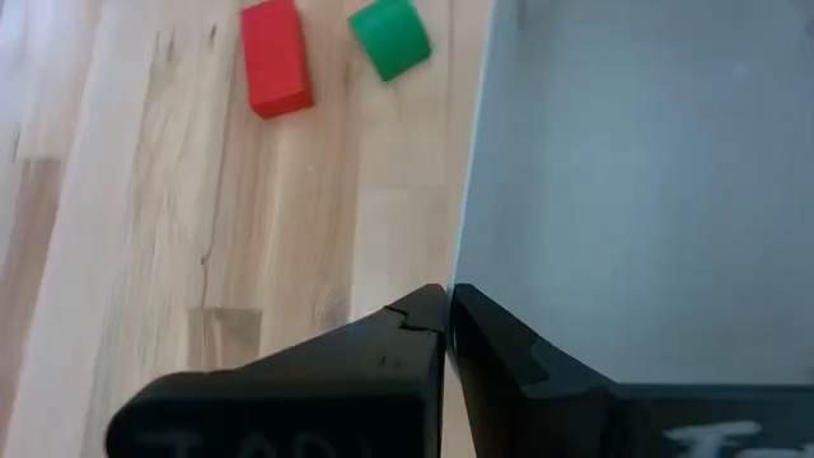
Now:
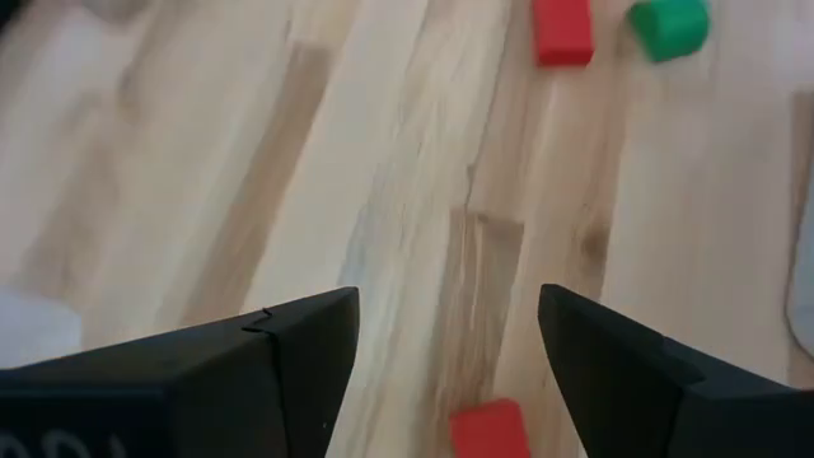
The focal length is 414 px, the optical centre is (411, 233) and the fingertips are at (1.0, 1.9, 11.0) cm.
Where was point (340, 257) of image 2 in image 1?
[86, 397]
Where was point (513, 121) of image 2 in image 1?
[243, 191]
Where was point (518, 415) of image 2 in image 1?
out of view
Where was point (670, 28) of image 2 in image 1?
[389, 41]
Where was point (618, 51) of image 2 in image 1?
[347, 76]
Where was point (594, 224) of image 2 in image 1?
[333, 294]
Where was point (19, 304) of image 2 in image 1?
out of view
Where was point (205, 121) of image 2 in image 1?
out of view
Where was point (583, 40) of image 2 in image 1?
[296, 83]
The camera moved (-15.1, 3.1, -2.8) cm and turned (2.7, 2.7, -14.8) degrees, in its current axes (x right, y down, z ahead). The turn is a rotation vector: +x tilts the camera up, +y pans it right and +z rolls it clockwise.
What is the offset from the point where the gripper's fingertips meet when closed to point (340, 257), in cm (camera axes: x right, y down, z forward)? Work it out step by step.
Match in image 1: (86, 397)
Lens distortion: small
Corrected for the turn = (86, 397) rotated by (-2.7, -2.7, 14.8) degrees = (12, 330)
Parallax in x = 12 - 340 = -328 px
Pixels from centre = 12 - 411 = -399 px
Depth = (focal length · move right - pixels from centre · move ahead) / parallax = (414 · (-15.1) - (-399) · (-2.8)) / (-328) = (-6251.4 - 1117.2) / (-328) = -7368.6 / (-328) = 22.5 cm
Right of the camera = (x - centre x) · depth / focal length = (340 - 411) · 22.5 / 414 = -3.9 cm
Down from the camera = (y - centre y) · depth / focal length = (257 - 233) · 22.5 / 414 = 1.3 cm
From the fingertips = (right, down, depth) - fingertips = (-3.9, 1.3, 22.5) - (1.0, 1.9, 11.0) = (-4.9, -0.6, 11.5) cm
Between the fingers? no
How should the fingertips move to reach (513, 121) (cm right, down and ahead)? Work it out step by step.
Match in image 1: (243, 191)
Lens distortion: small
Corrected for the turn = (243, 191) rotated by (-2.7, -2.7, 14.8) degrees = (235, 165)
Parallax in x = 235 - 513 = -278 px
Pixels from centre = 235 - 411 = -176 px
Depth = (focal length · move right - pixels from centre · move ahead) / parallax = (414 · (-15.1) - (-176) · (-2.8)) / (-278) = (-6251.4 - 492.8) / (-278) = -6744.2 / (-278) = 24.3 cm
Right of the camera = (x - centre x) · depth / focal length = (513 - 411) · 24.3 / 414 = 6.0 cm
Down from the camera = (y - centre y) · depth / focal length = (121 - 233) · 24.3 / 414 = -6.6 cm
From the fingertips = (right, down, depth) - fingertips = (6.0, -6.6, 24.3) - (1.0, 1.9, 11.0) = (5.0, -8.5, 13.3) cm
Between the fingers? no
